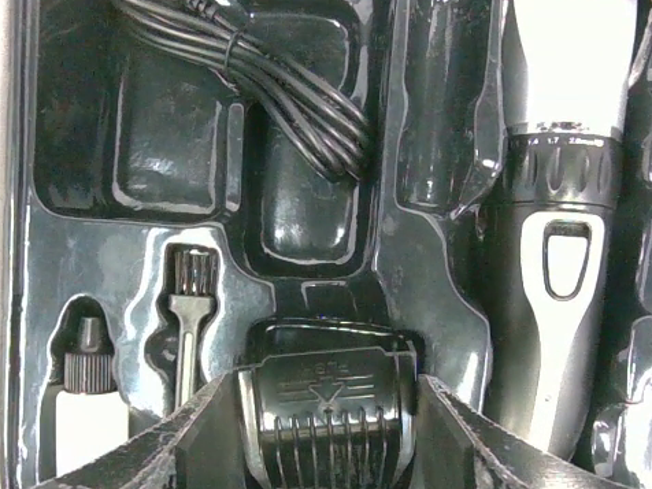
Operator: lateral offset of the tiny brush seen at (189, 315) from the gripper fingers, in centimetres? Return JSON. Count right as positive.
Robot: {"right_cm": -4.0}
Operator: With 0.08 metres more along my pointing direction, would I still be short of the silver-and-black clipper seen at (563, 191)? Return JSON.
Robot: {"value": false}
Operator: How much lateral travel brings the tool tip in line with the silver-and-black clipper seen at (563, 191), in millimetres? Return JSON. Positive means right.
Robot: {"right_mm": 69}
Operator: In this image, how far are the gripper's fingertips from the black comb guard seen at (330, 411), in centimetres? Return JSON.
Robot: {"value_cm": 0.6}
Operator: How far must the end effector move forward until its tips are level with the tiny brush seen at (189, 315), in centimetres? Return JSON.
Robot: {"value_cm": 2.1}
